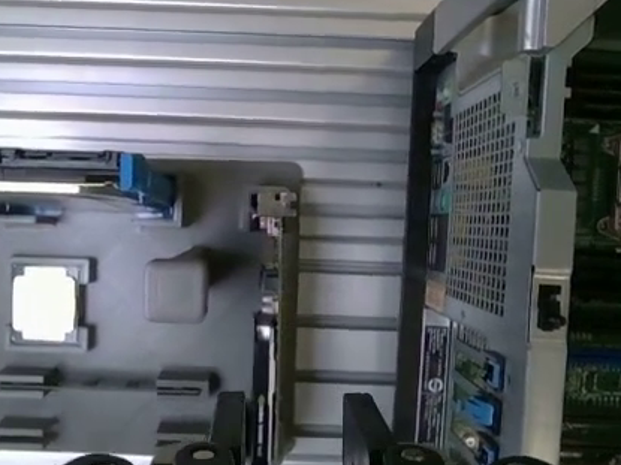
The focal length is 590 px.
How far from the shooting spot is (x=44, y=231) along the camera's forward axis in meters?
0.40

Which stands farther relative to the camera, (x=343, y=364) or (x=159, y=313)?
(x=343, y=364)

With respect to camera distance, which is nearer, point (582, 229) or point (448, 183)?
point (448, 183)

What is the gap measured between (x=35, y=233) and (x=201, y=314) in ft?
0.62

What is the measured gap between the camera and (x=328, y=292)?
0.42 metres

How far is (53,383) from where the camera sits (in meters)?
0.39

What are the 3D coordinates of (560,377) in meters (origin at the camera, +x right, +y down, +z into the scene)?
(0.105, 0.061, 0.260)

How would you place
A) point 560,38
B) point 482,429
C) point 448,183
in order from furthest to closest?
point 448,183 > point 482,429 > point 560,38

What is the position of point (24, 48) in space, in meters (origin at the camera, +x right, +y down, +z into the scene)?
(-0.203, -0.131, 0.400)

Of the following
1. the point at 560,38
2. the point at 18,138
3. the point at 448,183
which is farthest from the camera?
the point at 18,138

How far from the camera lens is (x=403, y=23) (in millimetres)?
425

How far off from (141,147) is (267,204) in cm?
15.9

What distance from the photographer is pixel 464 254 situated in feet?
1.12

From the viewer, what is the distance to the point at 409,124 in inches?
16.77

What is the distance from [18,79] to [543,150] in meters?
0.34

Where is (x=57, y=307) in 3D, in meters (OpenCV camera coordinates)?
(-0.171, 0.051, 0.384)

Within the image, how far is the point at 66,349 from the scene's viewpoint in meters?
0.39

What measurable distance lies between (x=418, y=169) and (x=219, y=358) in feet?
0.62

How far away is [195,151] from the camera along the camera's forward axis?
41.3 centimetres

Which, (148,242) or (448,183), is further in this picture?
(148,242)

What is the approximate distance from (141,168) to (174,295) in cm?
6.0

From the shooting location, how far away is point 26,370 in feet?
1.27

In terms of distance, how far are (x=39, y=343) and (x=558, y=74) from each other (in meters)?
0.35
